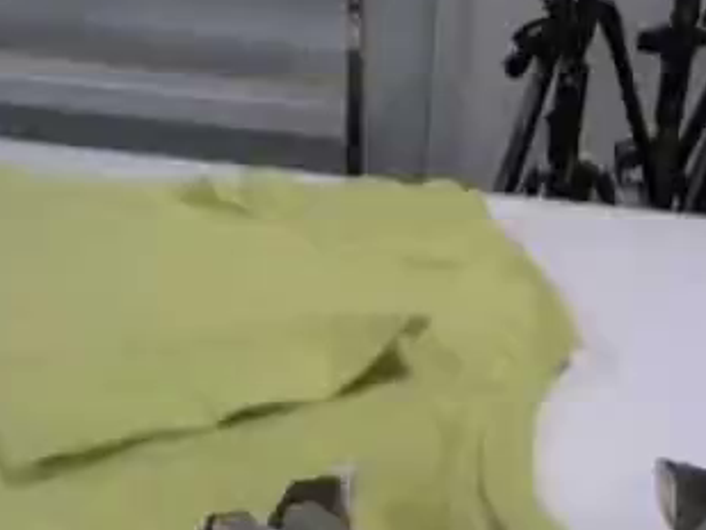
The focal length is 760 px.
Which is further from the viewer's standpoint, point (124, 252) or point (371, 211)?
point (371, 211)

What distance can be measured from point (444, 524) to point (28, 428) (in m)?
0.155

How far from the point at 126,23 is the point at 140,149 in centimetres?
21.5

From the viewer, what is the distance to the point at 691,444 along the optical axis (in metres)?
0.272

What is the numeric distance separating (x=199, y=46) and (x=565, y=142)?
66.6cm

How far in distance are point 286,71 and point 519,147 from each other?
0.383m

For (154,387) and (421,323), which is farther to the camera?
(421,323)

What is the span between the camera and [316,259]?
43.0cm

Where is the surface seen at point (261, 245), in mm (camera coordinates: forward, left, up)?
(446, 49, 10)

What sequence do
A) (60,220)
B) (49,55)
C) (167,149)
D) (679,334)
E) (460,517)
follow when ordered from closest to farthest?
(460,517)
(679,334)
(60,220)
(49,55)
(167,149)

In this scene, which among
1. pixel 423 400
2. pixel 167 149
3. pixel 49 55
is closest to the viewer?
pixel 423 400

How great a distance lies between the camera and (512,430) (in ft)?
0.909

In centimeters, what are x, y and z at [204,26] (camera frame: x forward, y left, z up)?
(141.0, 24.6, 40.9)

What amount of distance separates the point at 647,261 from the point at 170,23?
117.8 cm

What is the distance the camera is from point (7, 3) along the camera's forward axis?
1493 millimetres

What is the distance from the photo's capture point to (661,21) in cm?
133.8

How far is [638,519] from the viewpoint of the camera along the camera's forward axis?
0.237m

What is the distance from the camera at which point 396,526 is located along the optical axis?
235mm

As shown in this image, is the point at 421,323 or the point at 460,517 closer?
the point at 460,517

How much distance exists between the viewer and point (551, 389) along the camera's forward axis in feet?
1.012

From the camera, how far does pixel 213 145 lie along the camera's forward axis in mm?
1449

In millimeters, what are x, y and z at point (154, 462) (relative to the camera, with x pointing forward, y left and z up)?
(272, 67, -68)

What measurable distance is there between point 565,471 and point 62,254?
297 mm
